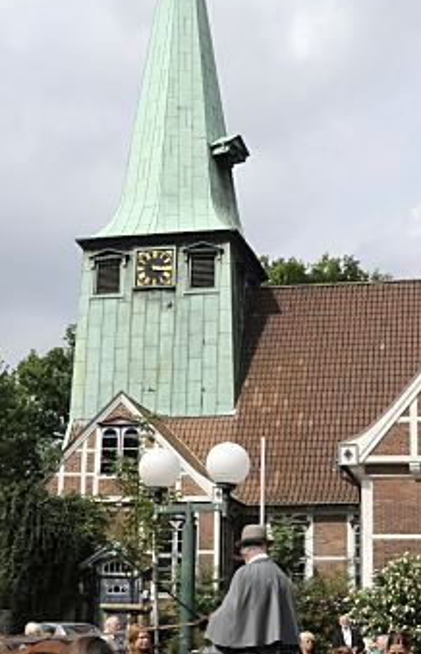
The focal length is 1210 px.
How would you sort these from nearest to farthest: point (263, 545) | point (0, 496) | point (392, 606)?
point (263, 545) < point (392, 606) < point (0, 496)

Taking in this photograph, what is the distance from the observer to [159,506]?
13.5 meters

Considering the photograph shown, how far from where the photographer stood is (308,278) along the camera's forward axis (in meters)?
51.4

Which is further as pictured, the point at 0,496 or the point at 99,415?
the point at 99,415

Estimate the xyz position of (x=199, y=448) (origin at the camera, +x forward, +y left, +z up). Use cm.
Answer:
(3734, 33, -378)

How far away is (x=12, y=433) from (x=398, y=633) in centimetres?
2521

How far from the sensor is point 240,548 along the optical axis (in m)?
7.61

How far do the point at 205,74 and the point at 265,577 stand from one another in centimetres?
3708

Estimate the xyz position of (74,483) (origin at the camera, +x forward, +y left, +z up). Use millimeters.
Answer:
(37063, 4200, -4825)

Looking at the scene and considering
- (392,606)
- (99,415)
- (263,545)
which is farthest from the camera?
(99,415)

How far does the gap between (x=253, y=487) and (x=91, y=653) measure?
32.1 metres

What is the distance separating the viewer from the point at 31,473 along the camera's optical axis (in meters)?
40.1

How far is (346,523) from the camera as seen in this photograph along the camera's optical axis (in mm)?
35029

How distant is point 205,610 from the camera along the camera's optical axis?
3002 centimetres

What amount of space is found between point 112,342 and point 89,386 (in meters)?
1.66

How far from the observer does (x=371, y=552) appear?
30.1 m

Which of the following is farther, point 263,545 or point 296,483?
point 296,483

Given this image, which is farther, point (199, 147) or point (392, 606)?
point (199, 147)

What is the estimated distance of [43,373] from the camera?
53.1 metres

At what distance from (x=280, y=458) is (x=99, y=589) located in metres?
6.78

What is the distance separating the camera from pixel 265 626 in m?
7.25

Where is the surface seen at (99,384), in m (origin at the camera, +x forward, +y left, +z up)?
(39.35, 3.62, -1.89)

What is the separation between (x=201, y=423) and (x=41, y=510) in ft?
22.1
